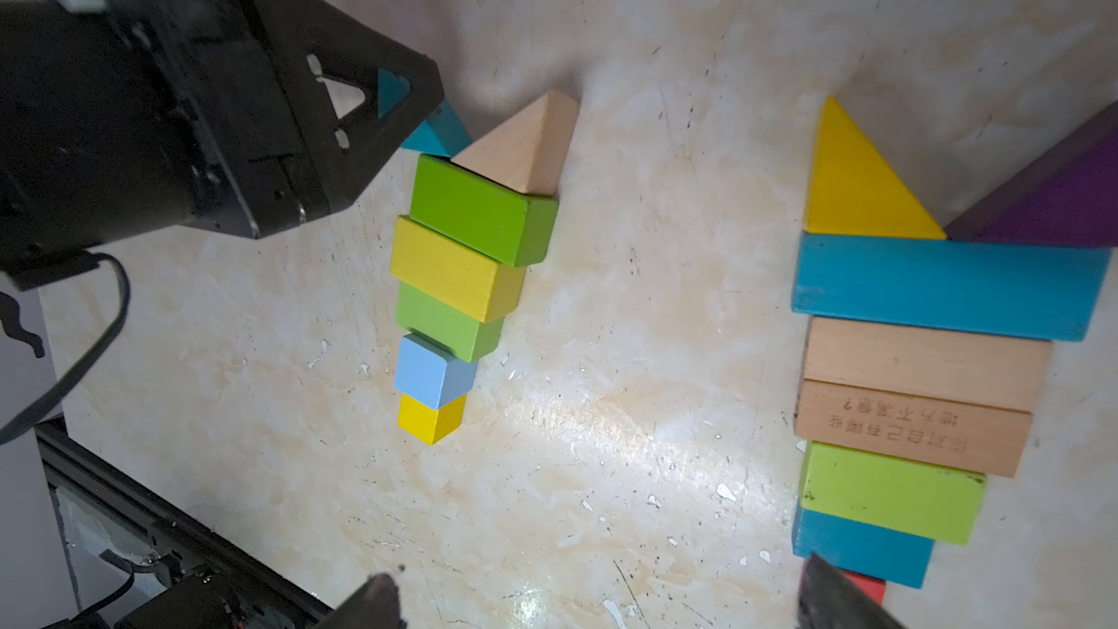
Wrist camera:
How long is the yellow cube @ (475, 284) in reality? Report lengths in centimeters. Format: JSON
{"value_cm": 6.6}
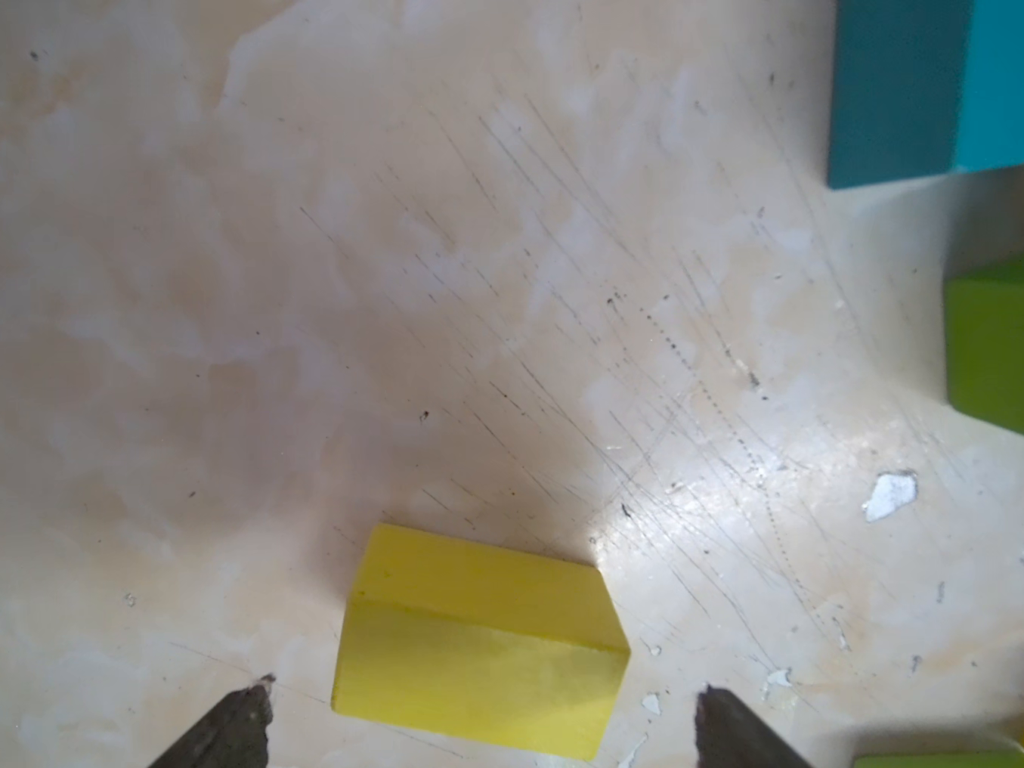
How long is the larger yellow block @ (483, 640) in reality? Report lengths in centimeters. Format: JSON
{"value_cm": 5.8}
